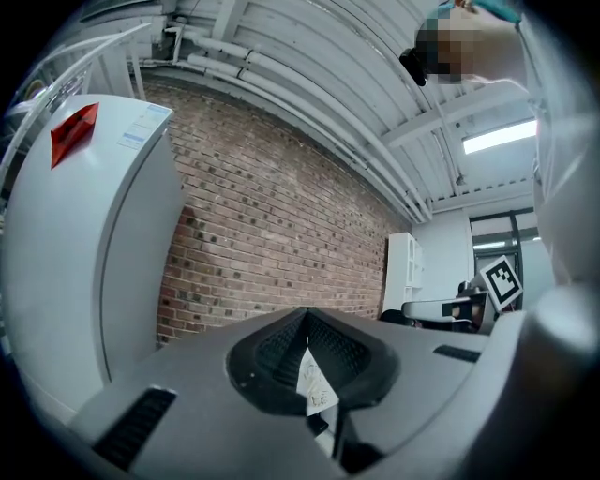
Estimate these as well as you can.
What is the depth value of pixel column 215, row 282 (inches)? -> Estimated at 28.2 inches.
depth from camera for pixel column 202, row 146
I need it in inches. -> I'd say 28.1 inches.
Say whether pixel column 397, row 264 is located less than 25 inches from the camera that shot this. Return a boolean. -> False
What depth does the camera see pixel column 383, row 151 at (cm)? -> Around 116.7 centimetres.
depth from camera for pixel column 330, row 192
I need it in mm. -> It's 1267 millimetres away.
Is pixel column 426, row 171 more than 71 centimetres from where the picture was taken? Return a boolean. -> True
